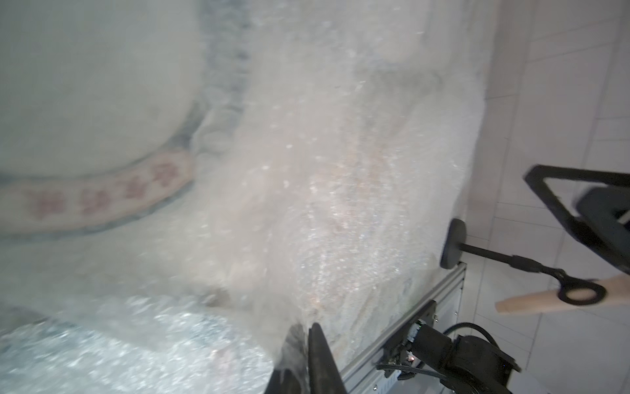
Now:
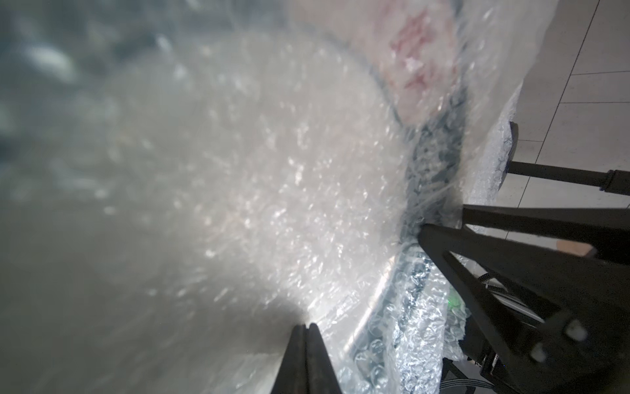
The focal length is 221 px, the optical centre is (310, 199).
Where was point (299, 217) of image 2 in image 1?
[366, 203]
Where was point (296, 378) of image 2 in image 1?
on the gripper
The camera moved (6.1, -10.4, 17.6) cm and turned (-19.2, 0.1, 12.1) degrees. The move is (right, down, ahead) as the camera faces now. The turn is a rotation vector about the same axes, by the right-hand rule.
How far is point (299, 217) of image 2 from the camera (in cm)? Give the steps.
In image 1: (366, 203)
Lens distortion: small
Corrected for the turn = (366, 203) rotated by (19.2, -0.1, -12.1) degrees = (360, 114)
Parallax in y = 114 − 217 = -103 px
Pixels from centre = 114 − 199 = -85 px
Depth = (focal length × move down − pixels from centre × move ahead) / parallax = (221 × (-10.4) − (-85) × 17.6) / (-103) = (-2298.4 − (-1496)) / (-103) = -802.4 / (-103) = 7.8 cm
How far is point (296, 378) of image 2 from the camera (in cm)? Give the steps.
In image 1: it moves with the camera, so can't triangulate
Depth by eye ≈ 6.3 cm
